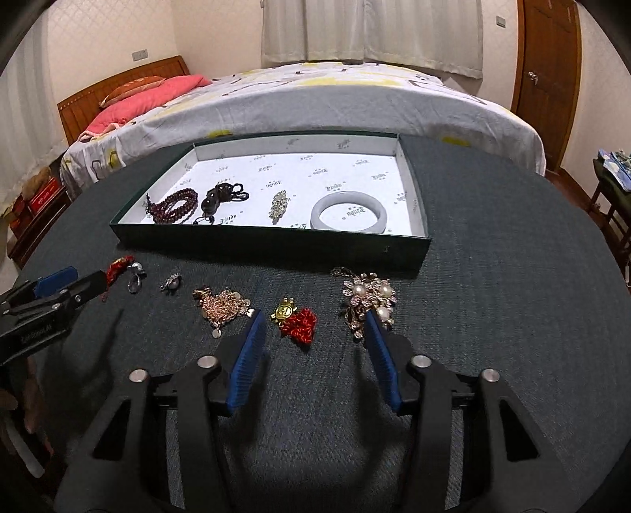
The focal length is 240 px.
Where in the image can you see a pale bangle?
(348, 215)

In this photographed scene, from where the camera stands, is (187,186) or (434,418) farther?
(187,186)

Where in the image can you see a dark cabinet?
(31,221)

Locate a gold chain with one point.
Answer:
(221,304)

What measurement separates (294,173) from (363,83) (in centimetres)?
33.9

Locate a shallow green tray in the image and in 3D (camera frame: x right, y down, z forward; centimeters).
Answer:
(275, 243), at (-2.9, -0.8, 17.8)

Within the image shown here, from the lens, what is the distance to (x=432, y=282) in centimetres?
17.0

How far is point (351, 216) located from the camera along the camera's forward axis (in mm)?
224

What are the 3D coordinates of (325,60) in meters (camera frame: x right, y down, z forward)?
(0.069, -1.407, 1.346)

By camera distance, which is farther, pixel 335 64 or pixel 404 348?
pixel 335 64

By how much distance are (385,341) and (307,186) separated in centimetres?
21.1

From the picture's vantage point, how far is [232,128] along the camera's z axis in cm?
52.6

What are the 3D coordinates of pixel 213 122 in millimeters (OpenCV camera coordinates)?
(-266, -345, 529)

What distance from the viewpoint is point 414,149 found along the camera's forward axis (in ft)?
1.190

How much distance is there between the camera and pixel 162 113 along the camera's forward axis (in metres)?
0.627

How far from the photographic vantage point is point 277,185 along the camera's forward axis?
27.4 cm

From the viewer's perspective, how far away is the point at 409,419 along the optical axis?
0.106 m

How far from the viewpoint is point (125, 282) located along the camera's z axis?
0.625 feet

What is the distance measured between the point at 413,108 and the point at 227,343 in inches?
20.98

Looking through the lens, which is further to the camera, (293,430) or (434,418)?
(293,430)

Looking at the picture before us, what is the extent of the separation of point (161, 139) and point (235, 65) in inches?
61.61
